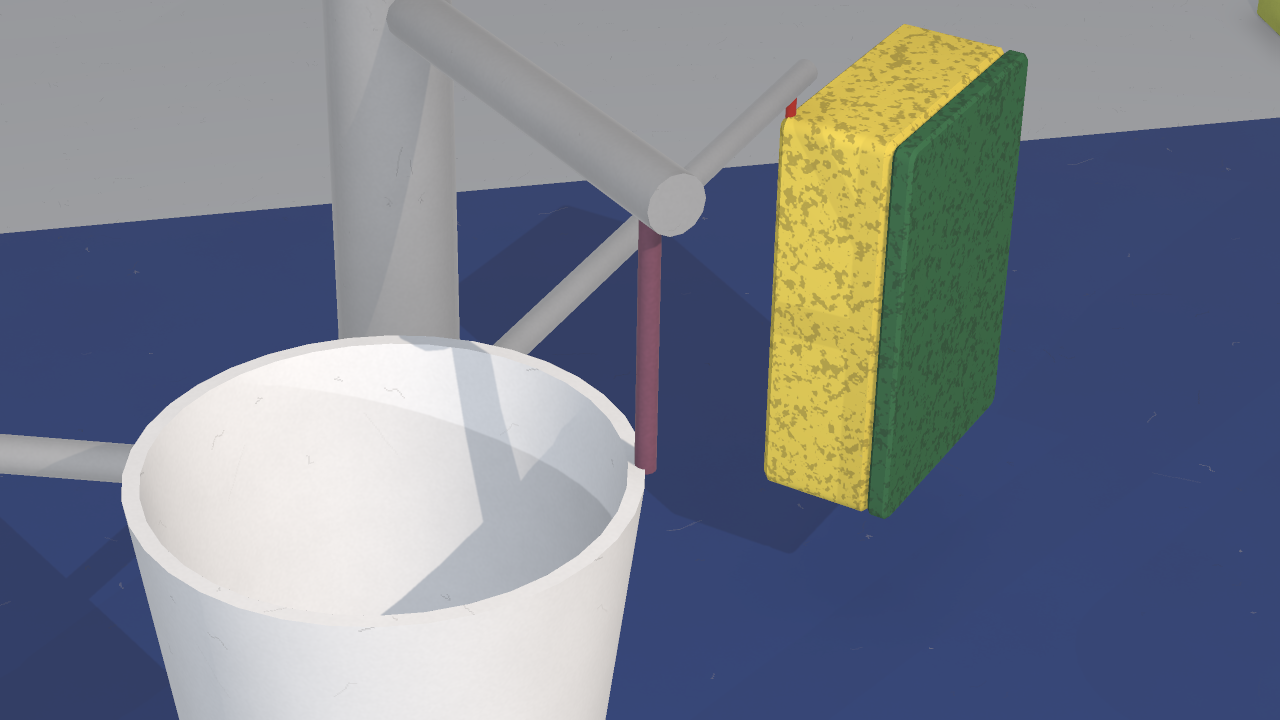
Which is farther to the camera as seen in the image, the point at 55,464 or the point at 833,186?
the point at 833,186

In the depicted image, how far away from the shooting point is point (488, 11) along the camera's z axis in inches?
110.77

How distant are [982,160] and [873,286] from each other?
0.167 feet

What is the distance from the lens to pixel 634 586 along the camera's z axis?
765 millimetres

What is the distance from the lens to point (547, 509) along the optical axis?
0.490 meters

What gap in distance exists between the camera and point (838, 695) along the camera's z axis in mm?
723

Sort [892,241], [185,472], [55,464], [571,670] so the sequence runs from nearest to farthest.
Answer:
[571,670]
[185,472]
[55,464]
[892,241]

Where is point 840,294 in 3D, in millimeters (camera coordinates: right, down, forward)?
(53, -17, 701)

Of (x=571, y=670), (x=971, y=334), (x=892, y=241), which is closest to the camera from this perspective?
(x=571, y=670)

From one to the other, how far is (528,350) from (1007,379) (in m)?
0.315

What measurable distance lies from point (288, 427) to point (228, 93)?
7.187 feet

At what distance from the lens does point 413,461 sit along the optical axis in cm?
49.8

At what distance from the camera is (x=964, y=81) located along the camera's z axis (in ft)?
2.321

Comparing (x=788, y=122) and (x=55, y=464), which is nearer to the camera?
(x=55, y=464)

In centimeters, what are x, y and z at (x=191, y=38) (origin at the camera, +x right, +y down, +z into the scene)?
(-46.3, -33.2, 274.4)

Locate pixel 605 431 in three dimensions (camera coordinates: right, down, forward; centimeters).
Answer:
(-0.6, 1.3, 46.9)

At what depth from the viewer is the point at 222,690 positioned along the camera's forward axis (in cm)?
43.5

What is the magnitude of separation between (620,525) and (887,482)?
0.291 m

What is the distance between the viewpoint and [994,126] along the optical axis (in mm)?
716

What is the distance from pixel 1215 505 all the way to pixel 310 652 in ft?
1.463

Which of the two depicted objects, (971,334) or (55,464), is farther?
(971,334)

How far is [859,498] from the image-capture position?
729 mm

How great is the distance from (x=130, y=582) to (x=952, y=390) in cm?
24.1
